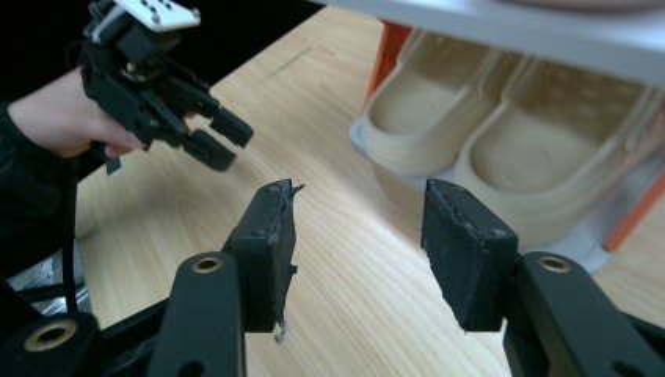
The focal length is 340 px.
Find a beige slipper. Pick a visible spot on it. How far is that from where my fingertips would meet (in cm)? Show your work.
Where the fingertips would meet: pixel (358, 208), depth ~ 11.2 cm
Beige slipper: pixel (573, 129), depth ~ 24.5 cm
Ahead = object depth - fingertip depth = 24.5 - 11.2 = 13.3 cm
Right of the fingertips ~ 16.6 cm
Down from the fingertips ~ -4.9 cm
Total distance = sqrt(ahead**2 + right**2 + down**2) = sqrt(13.3**2 + 16.6**2 + (-4.9)**2) = 21.8 cm
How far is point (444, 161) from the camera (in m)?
0.287
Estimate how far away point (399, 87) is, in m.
0.309
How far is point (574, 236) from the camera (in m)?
0.233
